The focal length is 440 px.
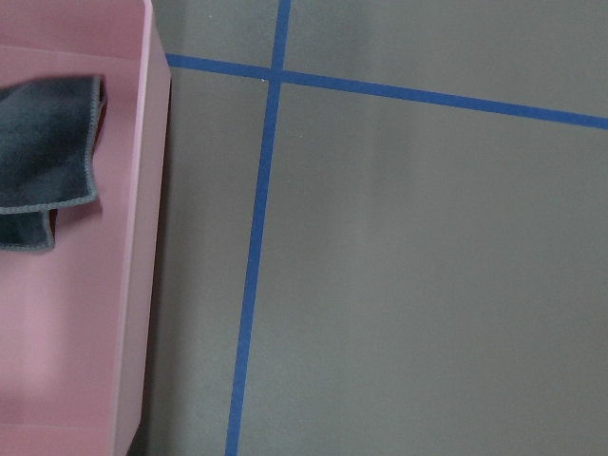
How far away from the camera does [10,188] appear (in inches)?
12.78

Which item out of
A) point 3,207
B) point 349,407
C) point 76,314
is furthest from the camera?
point 349,407

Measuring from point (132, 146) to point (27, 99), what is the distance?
0.081 meters

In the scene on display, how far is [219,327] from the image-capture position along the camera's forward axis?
0.368 meters

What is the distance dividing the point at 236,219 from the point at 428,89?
0.665 feet

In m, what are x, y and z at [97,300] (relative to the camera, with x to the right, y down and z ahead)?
(-0.169, 0.060, 0.357)

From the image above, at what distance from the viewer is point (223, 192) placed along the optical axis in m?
0.368

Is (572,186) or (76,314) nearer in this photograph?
(76,314)

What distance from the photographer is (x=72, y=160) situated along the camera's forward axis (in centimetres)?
35.1

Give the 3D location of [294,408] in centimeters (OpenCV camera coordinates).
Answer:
(-0.9, 15.5, 37.4)

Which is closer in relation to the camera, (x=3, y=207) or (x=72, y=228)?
(x=3, y=207)

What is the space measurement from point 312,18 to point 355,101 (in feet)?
0.261

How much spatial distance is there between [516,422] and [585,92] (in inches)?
11.98

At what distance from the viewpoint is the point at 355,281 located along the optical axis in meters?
0.379

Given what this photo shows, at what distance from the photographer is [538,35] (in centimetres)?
39.4

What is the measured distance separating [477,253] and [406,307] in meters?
0.080

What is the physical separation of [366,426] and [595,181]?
0.987 feet

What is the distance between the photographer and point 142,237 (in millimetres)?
300

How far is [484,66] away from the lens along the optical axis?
0.389 m

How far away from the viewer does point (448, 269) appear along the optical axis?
1.267ft

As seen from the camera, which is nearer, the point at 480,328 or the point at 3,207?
the point at 3,207

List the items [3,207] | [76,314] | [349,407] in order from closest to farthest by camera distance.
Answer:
[3,207]
[76,314]
[349,407]

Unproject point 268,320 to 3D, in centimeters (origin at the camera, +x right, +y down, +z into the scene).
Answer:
(-3.1, 8.0, 37.2)
